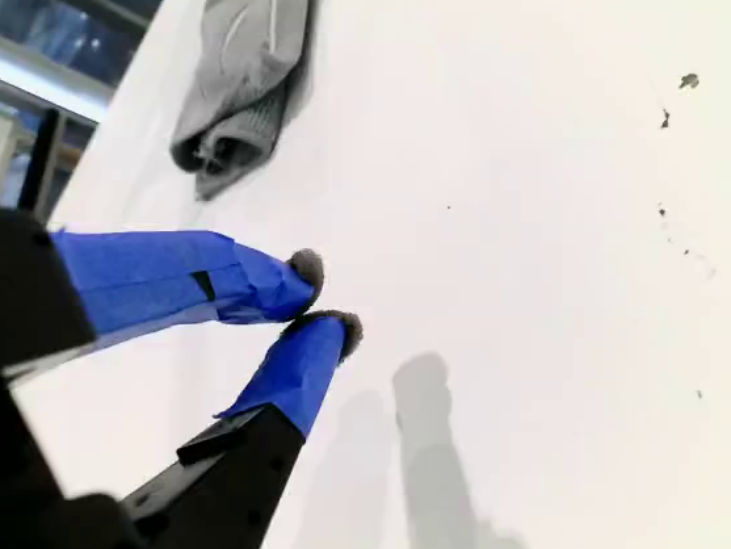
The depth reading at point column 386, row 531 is 156 millimetres.
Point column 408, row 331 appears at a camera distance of 172 millimetres.
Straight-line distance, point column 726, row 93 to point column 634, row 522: 84 millimetres.
